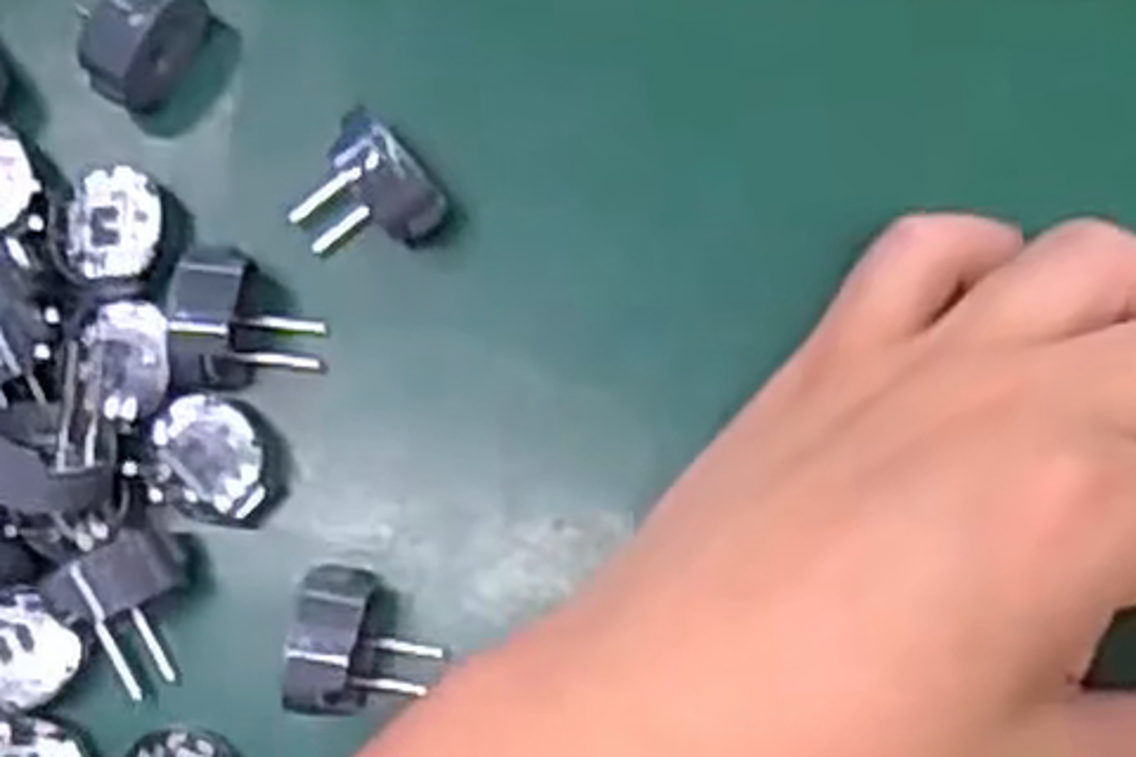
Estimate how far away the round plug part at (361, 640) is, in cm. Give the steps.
Edges: (282, 655), (452, 655)
Physical size ≈ 3.5 cm
Size in pixels = 452 − 282 = 170 px
Focal length ≈ 1730 px
Distance = focal length × physical size / size in pixels = 1730 × 3.5 / 170 = 35.6 cm
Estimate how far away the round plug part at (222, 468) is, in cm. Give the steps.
Edges: (139, 465), (288, 464)
Physical size ≈ 3.1 cm
Size in pixels = √((288 − 139)² + (465 − 464)²) = 149 px
Distance = focal length × physical size / size in pixels = 1730 × 3.1 / 149 = 36.0 cm
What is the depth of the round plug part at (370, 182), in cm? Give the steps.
Edges: (390, 126), (312, 253)
Physical size ≈ 3.1 cm
Size in pixels = √((390 − 312)² + (253 − 126)²) = 149 px
Distance = focal length × physical size / size in pixels = 1730 × 3.1 / 149 = 36.0 cm
